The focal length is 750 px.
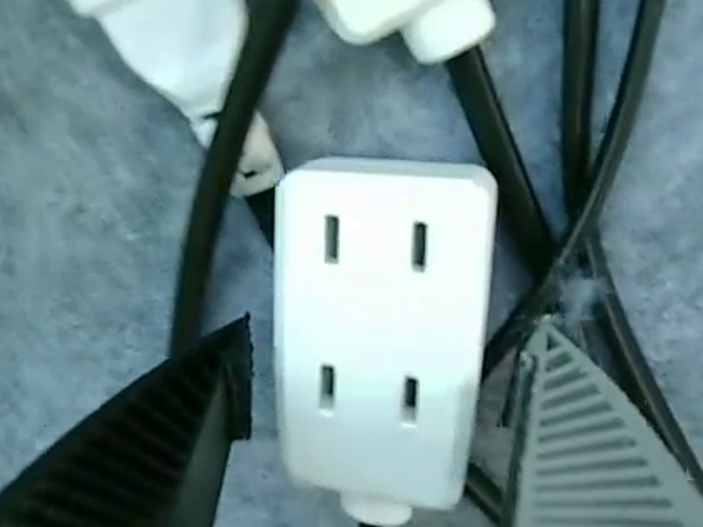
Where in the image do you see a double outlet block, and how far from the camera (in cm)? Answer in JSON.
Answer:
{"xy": [382, 322], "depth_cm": 11.1}

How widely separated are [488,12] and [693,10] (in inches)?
1.30

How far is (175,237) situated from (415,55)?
0.050m

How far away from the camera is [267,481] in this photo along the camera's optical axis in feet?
0.480

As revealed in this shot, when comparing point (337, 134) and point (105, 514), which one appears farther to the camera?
point (337, 134)

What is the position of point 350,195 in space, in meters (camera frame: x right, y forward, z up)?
(0.000, 0.106, 0.009)

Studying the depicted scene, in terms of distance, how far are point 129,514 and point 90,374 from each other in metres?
0.055

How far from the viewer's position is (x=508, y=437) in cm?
14.1

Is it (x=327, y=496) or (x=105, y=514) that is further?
(x=327, y=496)

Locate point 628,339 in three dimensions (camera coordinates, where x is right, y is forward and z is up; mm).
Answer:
(45, 129, -12)

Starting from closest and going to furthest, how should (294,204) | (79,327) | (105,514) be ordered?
(105,514)
(294,204)
(79,327)

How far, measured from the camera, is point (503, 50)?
0.113m

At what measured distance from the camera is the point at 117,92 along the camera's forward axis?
11.6 cm

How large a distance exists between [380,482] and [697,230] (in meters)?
0.064

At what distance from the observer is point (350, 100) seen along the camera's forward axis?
116 mm

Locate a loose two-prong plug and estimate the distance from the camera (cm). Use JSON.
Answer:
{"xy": [160, 7], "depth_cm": 9.9}

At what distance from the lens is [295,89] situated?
0.115 m

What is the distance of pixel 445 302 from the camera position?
0.108 m

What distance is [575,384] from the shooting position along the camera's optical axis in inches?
4.29
